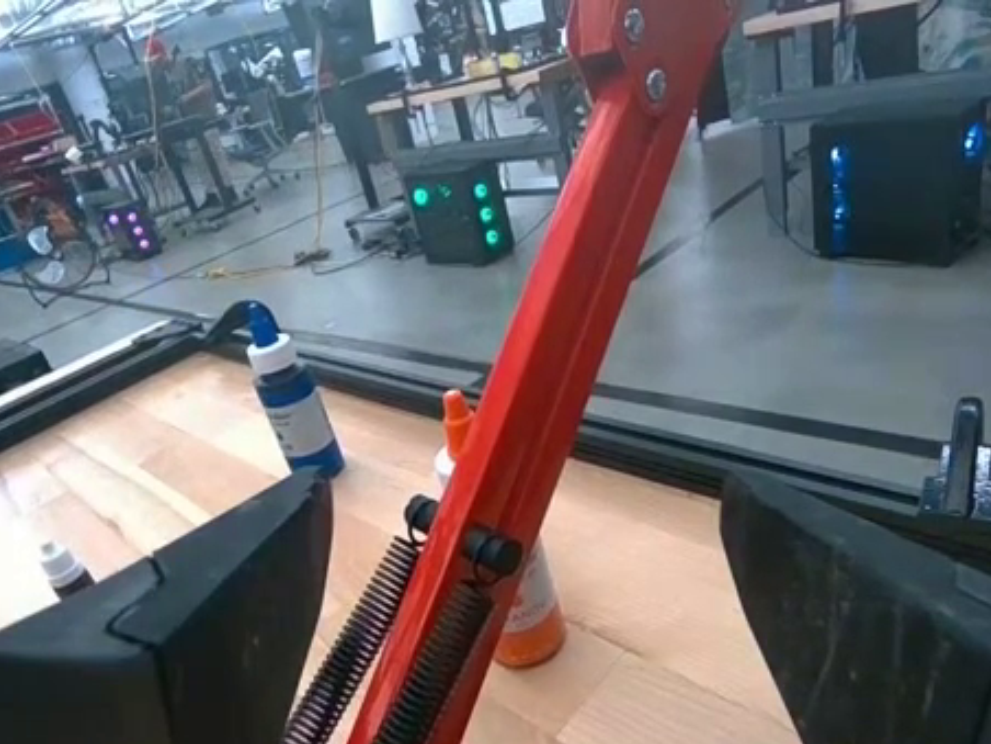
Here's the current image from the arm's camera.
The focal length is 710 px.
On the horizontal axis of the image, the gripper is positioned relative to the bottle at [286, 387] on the right.
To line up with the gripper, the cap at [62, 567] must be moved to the right in this image.
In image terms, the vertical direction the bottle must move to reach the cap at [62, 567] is down.
